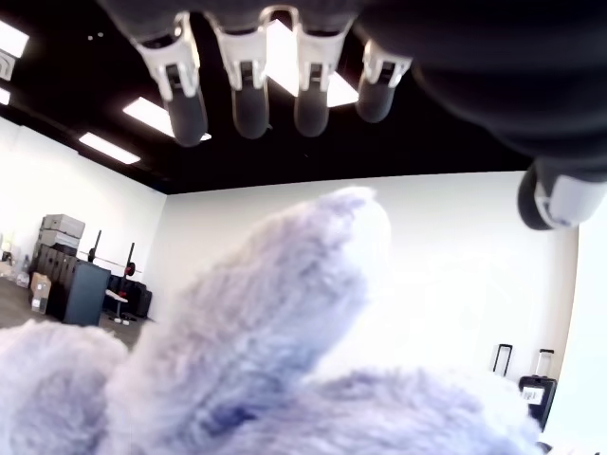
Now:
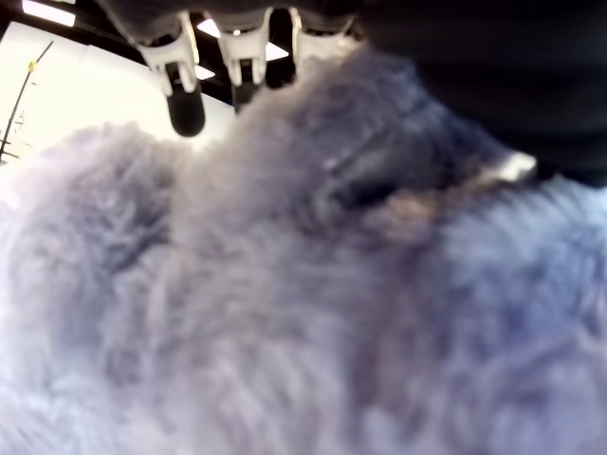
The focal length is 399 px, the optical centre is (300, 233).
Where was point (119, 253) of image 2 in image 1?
[81, 446]
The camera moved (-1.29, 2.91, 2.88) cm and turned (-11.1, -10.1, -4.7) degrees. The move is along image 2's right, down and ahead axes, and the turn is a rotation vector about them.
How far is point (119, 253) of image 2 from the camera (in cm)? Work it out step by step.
Same point in image 1: (81, 446)
Lens distortion: too large to triangulate
Estimated depth ≈ 5.8 cm
